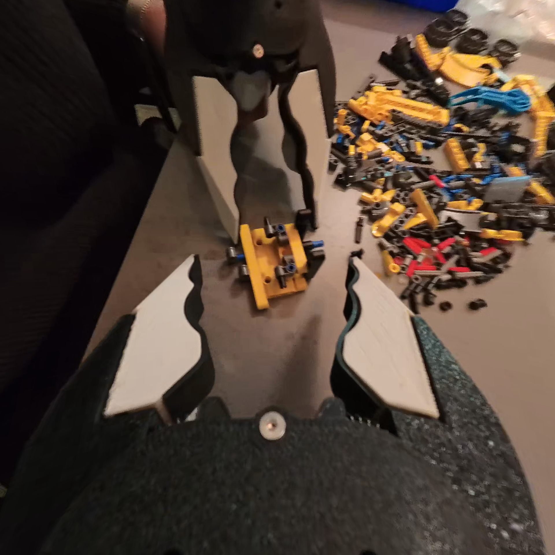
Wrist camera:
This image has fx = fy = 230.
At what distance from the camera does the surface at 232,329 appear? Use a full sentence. The image puts the surface at 232,329 at a depth of 16.6 cm.
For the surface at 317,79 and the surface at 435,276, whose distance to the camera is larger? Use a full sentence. Ranking the surface at 317,79 and the surface at 435,276 by depth, the farther comes out as the surface at 435,276.
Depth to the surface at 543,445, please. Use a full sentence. From the viewpoint of this photo, the surface at 543,445 is 15.4 cm away.
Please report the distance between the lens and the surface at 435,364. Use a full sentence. The depth of the surface at 435,364 is 7.0 cm.
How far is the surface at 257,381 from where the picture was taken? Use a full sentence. From the lens, the surface at 257,381 is about 15.6 cm away.
